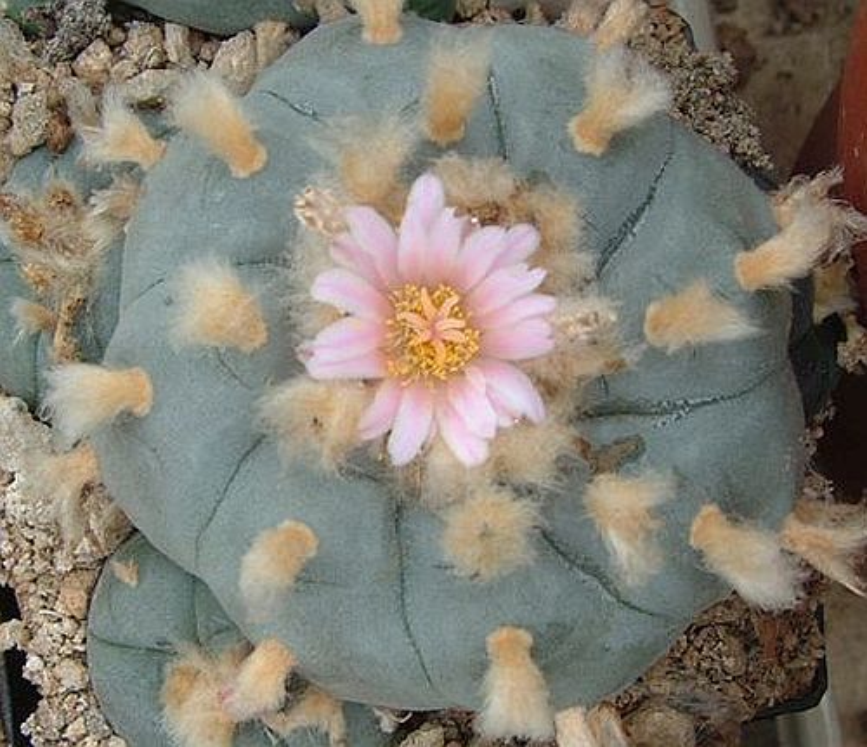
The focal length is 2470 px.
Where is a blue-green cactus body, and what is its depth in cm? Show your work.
Pixel: (380, 531)
Edge pixels: (110, 364), (796, 401)
Apparent size = √((796 - 110)² + (401 - 364)²) = 687 px
Physical size ≈ 6.5 cm
Distance from the camera = focal length · physical size / apparent size = 2470 · 6.5 / 687 = 23.4 cm
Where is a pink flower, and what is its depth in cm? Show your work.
Pixel: (432, 326)
Edge pixels: (415, 184), (474, 461)
Apparent size = √((474 - 415)² + (461 - 184)²) = 283 px
Physical size ≈ 2.5 cm
Distance from the camera = focal length · physical size / apparent size = 2470 · 2.5 / 283 = 21.8 cm
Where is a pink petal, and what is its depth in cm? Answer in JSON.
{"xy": [418, 227], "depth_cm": 21.5}
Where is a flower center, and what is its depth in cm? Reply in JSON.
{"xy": [429, 333], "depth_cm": 21.5}
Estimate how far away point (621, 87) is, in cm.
23.1
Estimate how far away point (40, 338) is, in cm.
29.3
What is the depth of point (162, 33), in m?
0.309
